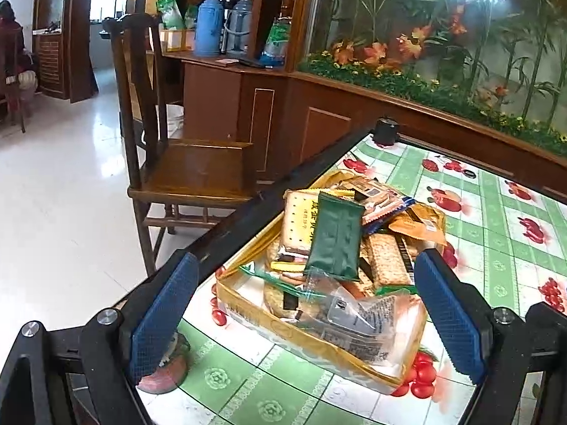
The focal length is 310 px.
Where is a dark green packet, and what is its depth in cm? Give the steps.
Location: (335, 240)
Opposite edges: (313, 233), (360, 241)
Size in pixels = √((360 − 313)² + (241 − 233)²) = 48 px
True size ≈ 4.6 cm
Depth = focal length × true size ÷ size in pixels = 310 × 4.6 ÷ 48 = 29.7 cm
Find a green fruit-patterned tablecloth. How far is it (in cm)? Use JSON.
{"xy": [494, 240], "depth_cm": 44.2}
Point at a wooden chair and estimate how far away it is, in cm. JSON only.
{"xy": [181, 150], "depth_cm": 112.5}
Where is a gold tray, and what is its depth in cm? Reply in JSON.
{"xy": [271, 327], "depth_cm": 23.5}
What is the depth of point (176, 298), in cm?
8.6
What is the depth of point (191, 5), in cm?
181.0
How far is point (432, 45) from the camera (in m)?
1.262
